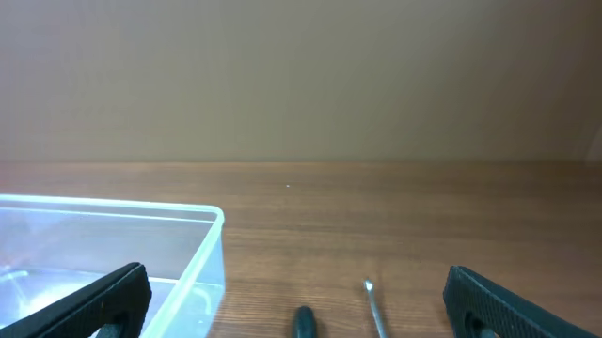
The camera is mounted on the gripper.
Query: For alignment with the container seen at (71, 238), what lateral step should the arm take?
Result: 26.0 centimetres to the left
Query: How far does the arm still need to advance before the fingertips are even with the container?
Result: 20.6 centimetres
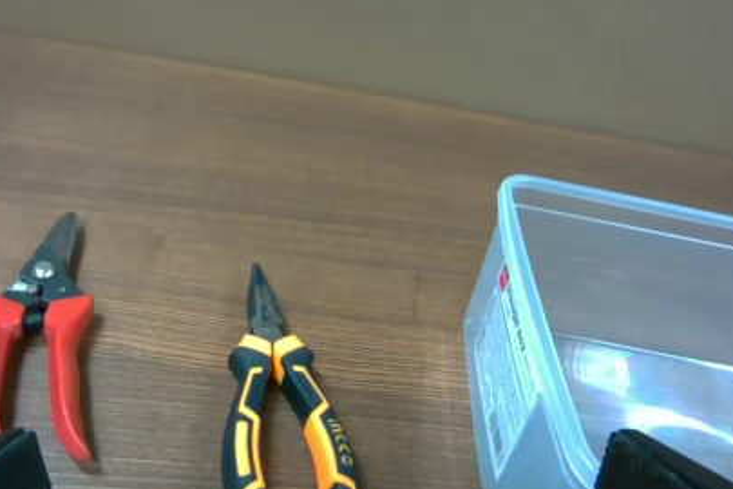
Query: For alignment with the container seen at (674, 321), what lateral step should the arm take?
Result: 20.7 centimetres to the right
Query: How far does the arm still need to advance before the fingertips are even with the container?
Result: 22.3 centimetres
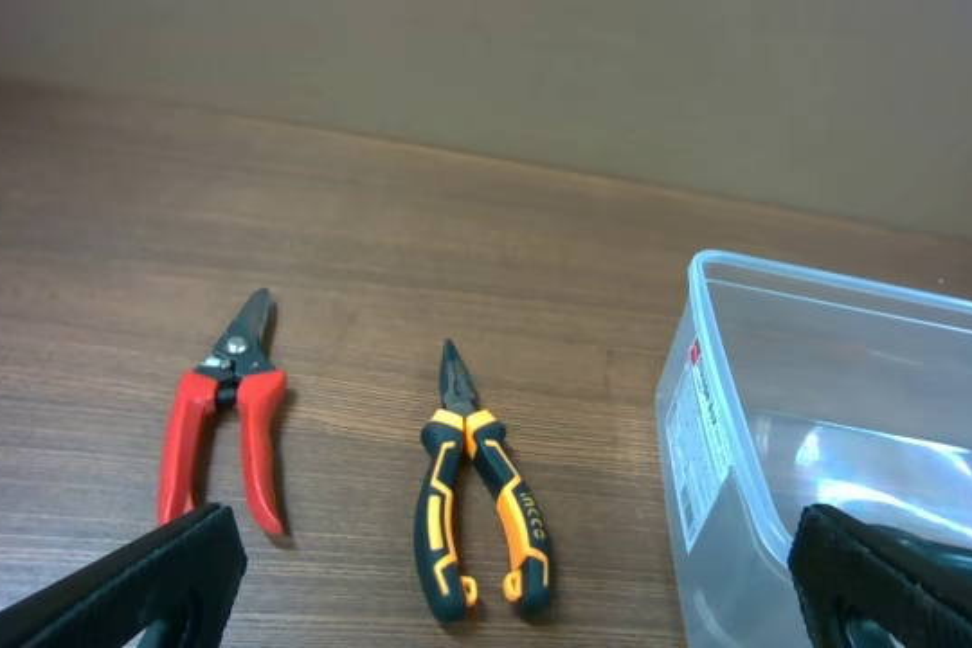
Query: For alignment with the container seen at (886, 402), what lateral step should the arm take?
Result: 22.0 centimetres to the right
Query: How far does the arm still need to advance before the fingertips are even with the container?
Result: 22.3 centimetres
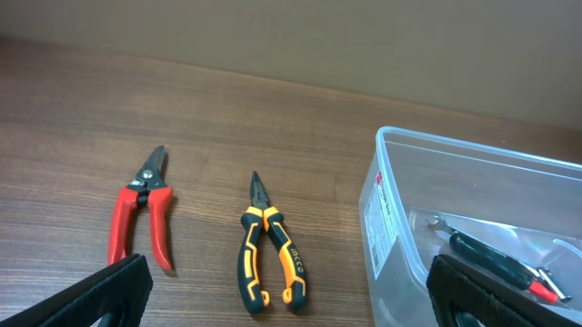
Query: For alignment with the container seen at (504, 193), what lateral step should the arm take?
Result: 24.6 centimetres to the right
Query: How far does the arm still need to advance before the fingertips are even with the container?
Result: 21.9 centimetres
